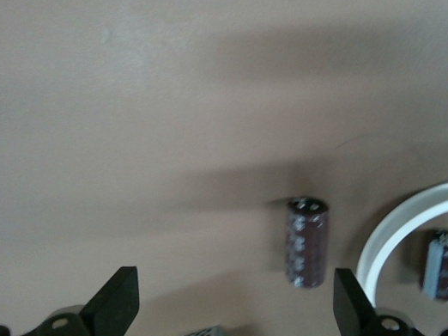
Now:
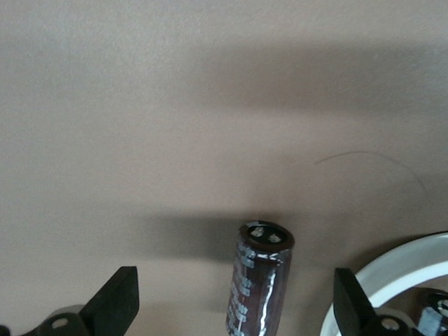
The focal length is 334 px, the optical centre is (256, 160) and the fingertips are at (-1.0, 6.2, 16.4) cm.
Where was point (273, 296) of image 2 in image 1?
[319, 248]
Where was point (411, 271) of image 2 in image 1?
[416, 214]
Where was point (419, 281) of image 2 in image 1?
[422, 221]
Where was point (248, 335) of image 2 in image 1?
[305, 278]
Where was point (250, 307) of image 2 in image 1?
[304, 258]
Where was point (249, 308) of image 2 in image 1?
[303, 259]
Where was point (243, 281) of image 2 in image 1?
[297, 240]
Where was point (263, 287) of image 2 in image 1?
[312, 243]
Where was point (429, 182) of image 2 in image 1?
[421, 149]
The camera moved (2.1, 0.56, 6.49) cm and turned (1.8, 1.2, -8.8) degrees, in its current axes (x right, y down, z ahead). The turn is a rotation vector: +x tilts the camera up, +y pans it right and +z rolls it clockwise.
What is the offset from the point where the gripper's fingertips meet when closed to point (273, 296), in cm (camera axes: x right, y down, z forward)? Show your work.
Same point in image 1: (319, 248)
Lens distortion: small
With the camera's turn undone = (319, 248) rotated by (-1.8, -1.2, 8.8) degrees = (297, 267)
Disparity in y = 267 - 296 = -29 px
Pixels from centre = 267 - 160 = 107 px
Depth = (focal length * move down - pixels from centre * move ahead) / disparity = (334 * 0.56 - 107 * 6.49) / (-29) = (187.04 - 694.43) / (-29) = -507.39 / (-29) = 17.5 cm
Right of the camera = (x - centre x) * depth / focal length = (273 - 256) * 17.5 / 334 = 0.9 cm
Down from the camera = (y - centre y) * depth / focal length = (296 - 160) * 17.5 / 334 = 7.1 cm
Offset = (right, down, depth) - fingertips = (0.9, 7.1, 17.5) - (-1.0, 6.2, 16.4) = (1.9, 0.9, 1.1) cm
Is that point where the fingertips would close? maybe
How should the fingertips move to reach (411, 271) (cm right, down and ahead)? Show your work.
Same point in image 1: (416, 214)
Lens distortion: small
With the camera's turn undone = (416, 214) rotated by (-1.8, -1.2, 8.8) degrees = (398, 248)
Disparity in y = 248 - 271 = -23 px
Pixels from centre = 248 - 160 = 88 px
Depth = (focal length * move down - pixels from centre * move ahead) / disparity = (334 * 0.56 - 88 * 6.49) / (-23) = (187.04 - 571.12) / (-23) = -384.08 / (-23) = 16.7 cm
Right of the camera = (x - centre x) * depth / focal length = (411 - 256) * 16.7 / 334 = 7.8 cm
Down from the camera = (y - centre y) * depth / focal length = (271 - 160) * 16.7 / 334 = 5.5 cm
Offset = (right, down, depth) - fingertips = (7.8, 5.5, 16.7) - (-1.0, 6.2, 16.4) = (8.8, -0.7, 0.3) cm
Is that point where the fingertips would close? no
